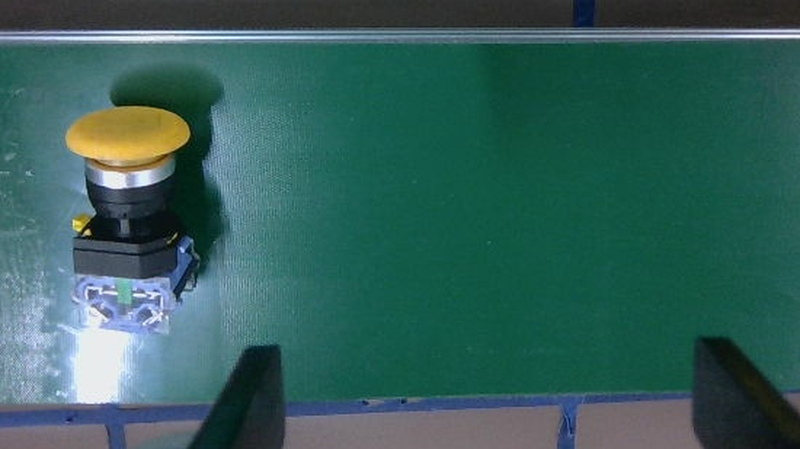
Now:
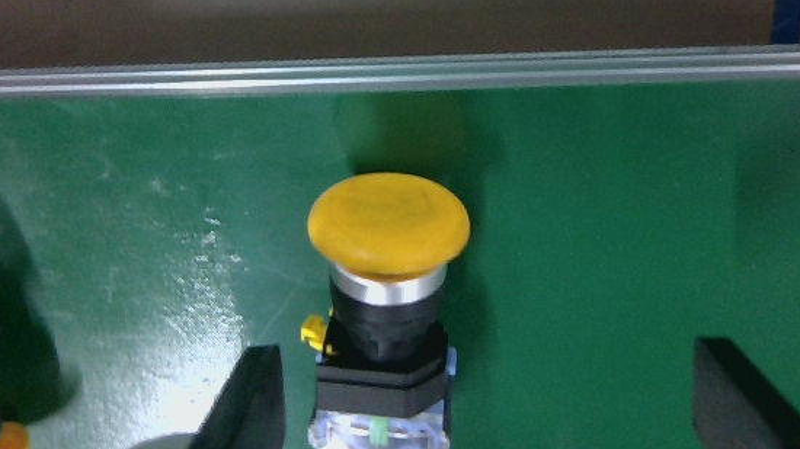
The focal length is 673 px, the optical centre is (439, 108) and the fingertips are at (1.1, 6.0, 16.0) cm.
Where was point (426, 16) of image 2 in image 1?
[312, 5]
